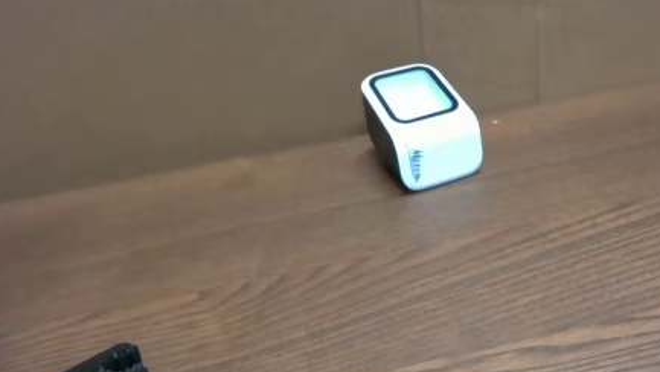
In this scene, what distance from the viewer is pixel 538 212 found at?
0.411 metres

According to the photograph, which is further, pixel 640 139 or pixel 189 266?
pixel 640 139

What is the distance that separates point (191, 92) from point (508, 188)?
1.249 feet

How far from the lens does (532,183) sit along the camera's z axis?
0.452 metres

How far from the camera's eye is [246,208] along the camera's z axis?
51.2cm

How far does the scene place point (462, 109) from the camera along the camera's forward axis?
0.475 m

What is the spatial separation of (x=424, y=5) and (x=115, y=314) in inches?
17.53

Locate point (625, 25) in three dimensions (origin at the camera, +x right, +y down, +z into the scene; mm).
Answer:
(372, -203, 585)

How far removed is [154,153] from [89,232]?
0.144 meters

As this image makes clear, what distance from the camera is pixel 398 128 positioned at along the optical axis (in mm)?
463

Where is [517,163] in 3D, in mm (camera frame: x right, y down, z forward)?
(192, -23, 490)

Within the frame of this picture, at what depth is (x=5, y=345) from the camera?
1.293ft

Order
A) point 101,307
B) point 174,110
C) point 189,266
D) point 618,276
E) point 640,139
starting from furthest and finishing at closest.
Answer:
point 174,110
point 640,139
point 189,266
point 101,307
point 618,276

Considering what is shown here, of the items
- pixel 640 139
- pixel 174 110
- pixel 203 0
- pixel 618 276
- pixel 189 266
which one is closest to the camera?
pixel 618 276

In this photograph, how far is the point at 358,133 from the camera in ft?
2.093

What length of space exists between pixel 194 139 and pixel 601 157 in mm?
469

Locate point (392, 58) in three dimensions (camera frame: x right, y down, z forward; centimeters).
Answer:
(7.6, -15.3, 59.6)

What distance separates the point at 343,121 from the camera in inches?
24.83

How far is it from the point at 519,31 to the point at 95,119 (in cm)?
51.7

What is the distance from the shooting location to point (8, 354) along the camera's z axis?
15.13 inches

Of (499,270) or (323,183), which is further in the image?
(323,183)

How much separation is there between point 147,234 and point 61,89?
0.728 feet

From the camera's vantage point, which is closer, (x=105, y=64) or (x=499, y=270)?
(x=499, y=270)
